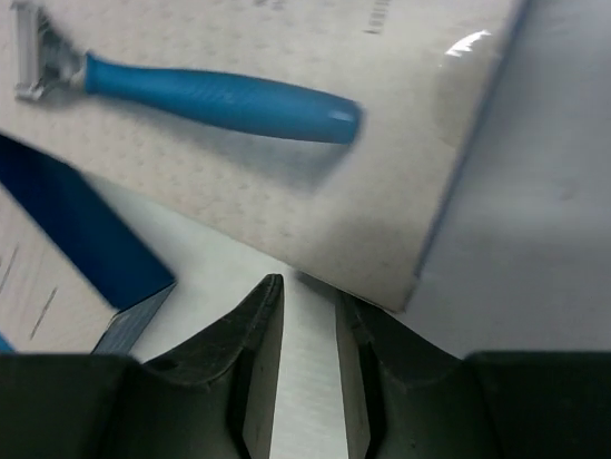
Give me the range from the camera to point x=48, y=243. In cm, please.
Around 15.9 cm.

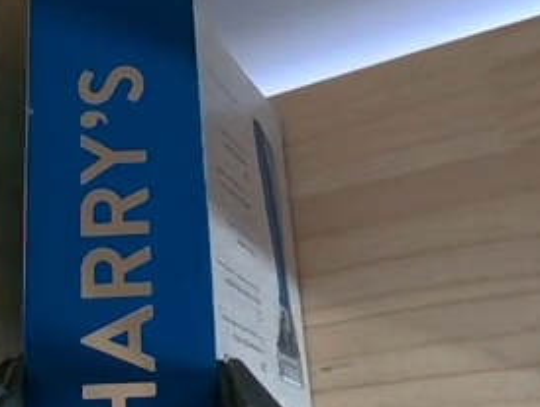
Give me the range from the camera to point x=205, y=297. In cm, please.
Around 13.4 cm.

